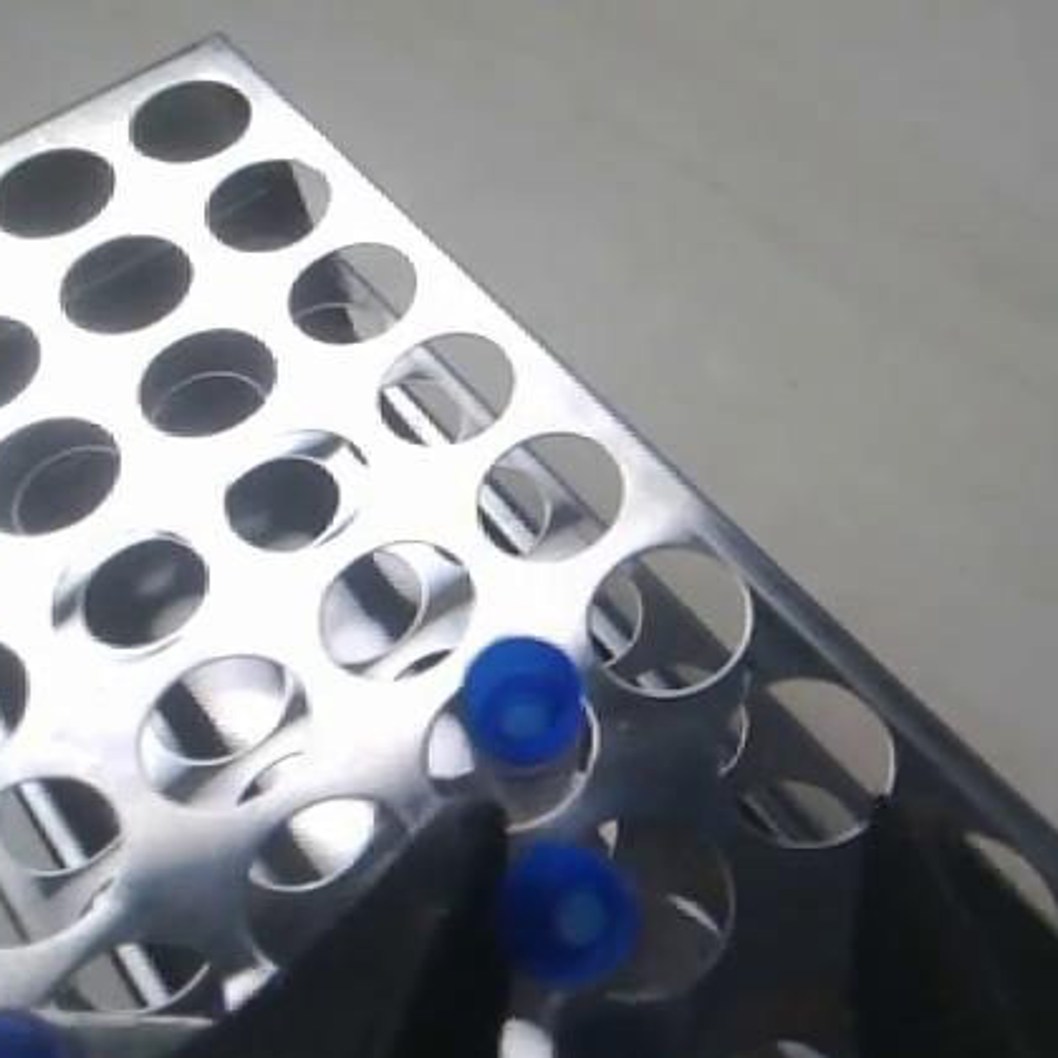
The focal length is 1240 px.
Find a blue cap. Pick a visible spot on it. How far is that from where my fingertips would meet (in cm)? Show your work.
Where the fingertips would meet: pixel (687, 884), depth ≈ 12.0 cm
Blue cap: pixel (571, 920), depth ≈ 11.2 cm
Forward = object depth − fingertip depth = 11.2 − 12.0 = -0.8 cm
Right of the fingertips ≈ -1.0 cm
Down from the fingertips ≈ 0.1 cm
Distance = √(forward² + right² + down²) = √((-0.8)² + (-1.0)² + 0.1²) = 1.3 cm
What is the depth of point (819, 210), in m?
0.329
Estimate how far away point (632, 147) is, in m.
0.345
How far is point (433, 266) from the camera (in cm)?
20.0
